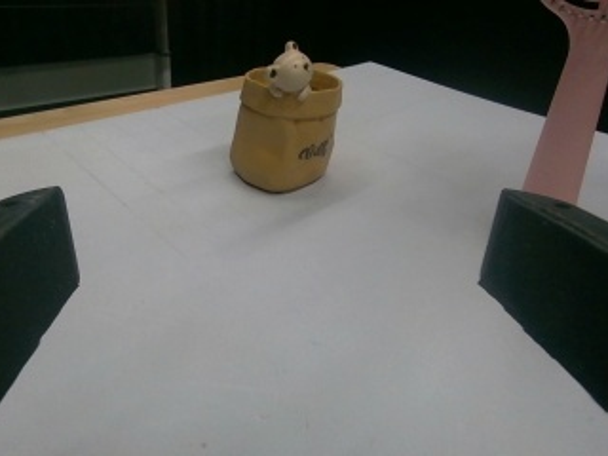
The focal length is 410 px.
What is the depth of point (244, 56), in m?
2.088
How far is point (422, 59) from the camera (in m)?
0.782
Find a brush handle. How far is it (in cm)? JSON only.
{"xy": [570, 133], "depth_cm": 23.6}
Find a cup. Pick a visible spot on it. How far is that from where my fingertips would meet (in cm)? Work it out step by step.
Where the fingertips would meet: pixel (277, 210), depth ≈ 10.8 cm
Cup: pixel (287, 128), depth ≈ 29.1 cm
Forward = object depth - fingertip depth = 29.1 - 10.8 = 18.3 cm
Right of the fingertips ≈ 1.6 cm
Down from the fingertips ≈ -6.6 cm
Total distance = √(forward² + right² + down²) = √(18.3² + 1.6² + (-6.6)²) = 19.5 cm
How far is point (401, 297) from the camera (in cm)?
24.0
